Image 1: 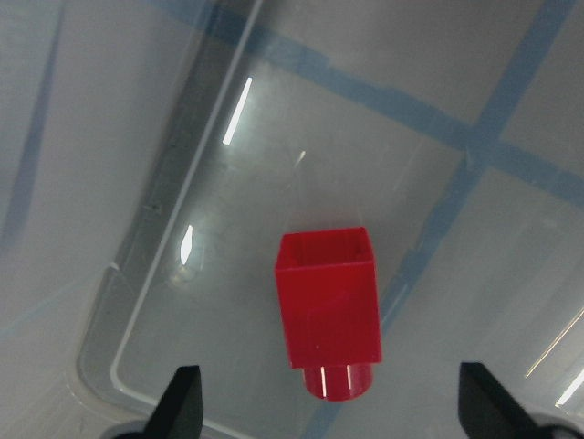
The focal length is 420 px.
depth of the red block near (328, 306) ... 13.2 centimeters
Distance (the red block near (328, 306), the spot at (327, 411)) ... 8.3 centimeters
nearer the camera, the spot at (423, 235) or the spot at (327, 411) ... the spot at (423, 235)
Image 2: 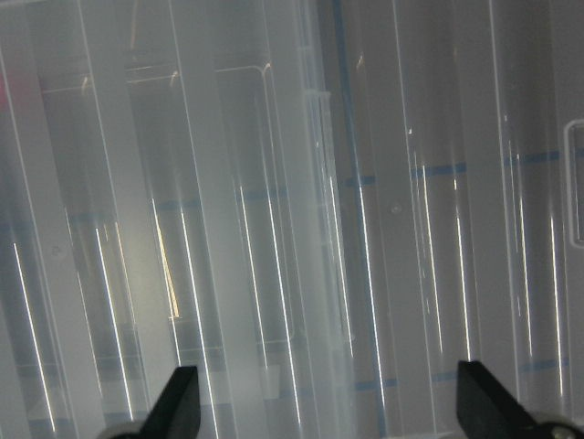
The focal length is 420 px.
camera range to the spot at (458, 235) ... 47.5 centimeters
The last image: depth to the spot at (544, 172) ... 46.5 centimeters
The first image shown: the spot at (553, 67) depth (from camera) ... 14.1 centimeters
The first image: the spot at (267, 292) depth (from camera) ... 17.4 centimeters
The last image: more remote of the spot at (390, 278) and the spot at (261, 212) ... the spot at (390, 278)
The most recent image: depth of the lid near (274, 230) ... 40.9 centimeters
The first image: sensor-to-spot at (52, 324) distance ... 17.9 centimeters
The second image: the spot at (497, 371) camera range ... 49.3 centimeters
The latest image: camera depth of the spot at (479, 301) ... 48.5 centimeters
